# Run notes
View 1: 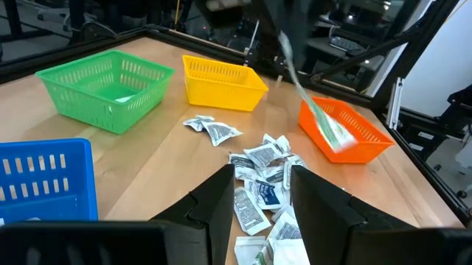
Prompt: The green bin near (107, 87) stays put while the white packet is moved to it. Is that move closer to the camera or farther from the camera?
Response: Farther.

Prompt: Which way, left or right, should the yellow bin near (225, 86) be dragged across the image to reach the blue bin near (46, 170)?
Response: Left.

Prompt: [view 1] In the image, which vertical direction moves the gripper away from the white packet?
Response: Up.

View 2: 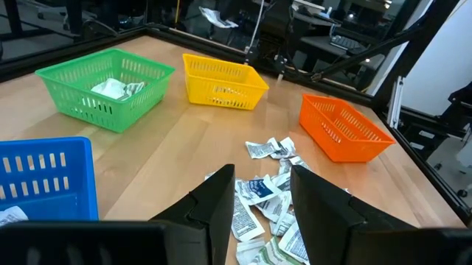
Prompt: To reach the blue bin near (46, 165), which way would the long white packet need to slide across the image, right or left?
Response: Left.

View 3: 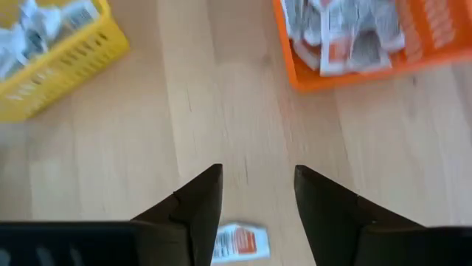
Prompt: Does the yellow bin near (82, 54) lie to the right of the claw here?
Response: No.

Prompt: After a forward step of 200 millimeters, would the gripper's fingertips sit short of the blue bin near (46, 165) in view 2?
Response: No.

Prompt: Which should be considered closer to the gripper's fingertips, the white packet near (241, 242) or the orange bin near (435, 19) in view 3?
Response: The white packet.

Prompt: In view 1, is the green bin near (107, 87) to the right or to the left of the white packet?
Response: Left.

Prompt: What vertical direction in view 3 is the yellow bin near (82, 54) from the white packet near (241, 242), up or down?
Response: Up.

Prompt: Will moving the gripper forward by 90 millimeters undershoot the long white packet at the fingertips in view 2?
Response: Yes.

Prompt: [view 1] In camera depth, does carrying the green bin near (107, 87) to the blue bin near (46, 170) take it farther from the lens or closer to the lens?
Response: Closer.

